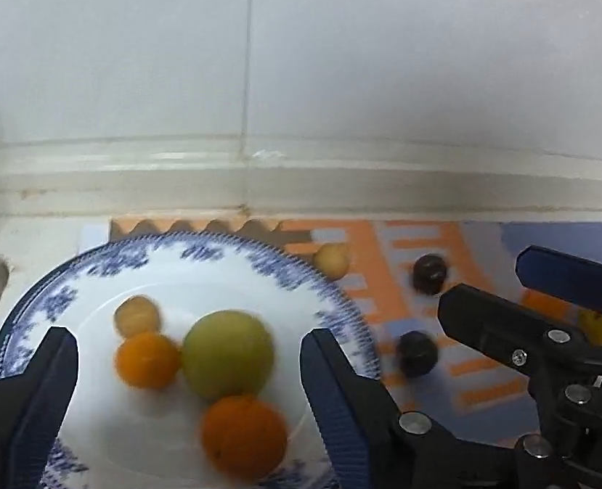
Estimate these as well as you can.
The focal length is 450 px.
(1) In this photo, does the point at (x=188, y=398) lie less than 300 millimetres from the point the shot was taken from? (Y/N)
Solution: Y
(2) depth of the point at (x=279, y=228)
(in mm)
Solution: 347 millimetres
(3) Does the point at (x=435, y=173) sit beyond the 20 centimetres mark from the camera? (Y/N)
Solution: Y
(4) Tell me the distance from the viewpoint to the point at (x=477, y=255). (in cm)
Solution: 36.6 centimetres
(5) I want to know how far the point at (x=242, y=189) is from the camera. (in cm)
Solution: 35.9 centimetres
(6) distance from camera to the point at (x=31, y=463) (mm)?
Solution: 69 millimetres
